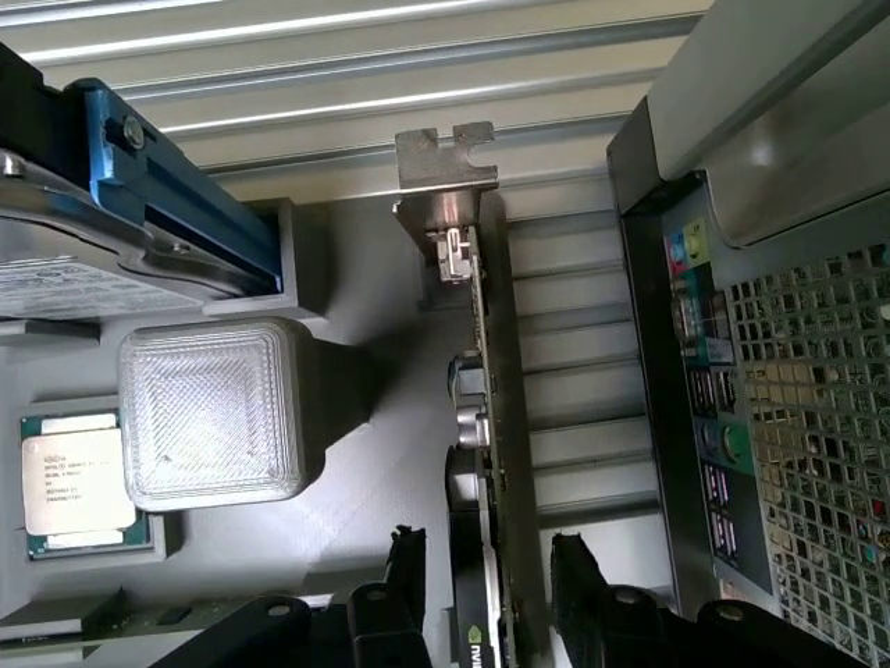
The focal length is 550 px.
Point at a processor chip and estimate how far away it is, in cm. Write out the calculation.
Location: (73, 472)
Edges: (73, 432), (81, 532)
Span in pixels = √((81 − 73)² + (532 − 432)²) = 100 px
Real span ≈ 3.8 cm
Distance = focal length × real span ÷ span in pixels = 550 × 3.8 ÷ 100 = 20.9 cm
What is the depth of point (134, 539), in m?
0.208
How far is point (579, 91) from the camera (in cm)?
23.3
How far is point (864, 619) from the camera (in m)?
0.132
